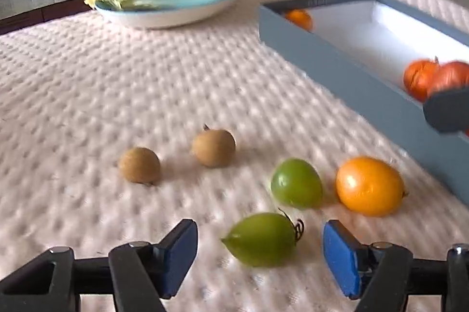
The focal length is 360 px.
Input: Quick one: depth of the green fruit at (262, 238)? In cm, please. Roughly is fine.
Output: Looks like 16 centimetres.
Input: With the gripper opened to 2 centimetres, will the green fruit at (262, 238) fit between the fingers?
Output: no
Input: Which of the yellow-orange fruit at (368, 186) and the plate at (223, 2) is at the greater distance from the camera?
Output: Looks like the plate.
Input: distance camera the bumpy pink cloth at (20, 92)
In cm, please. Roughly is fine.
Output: About 30 centimetres.
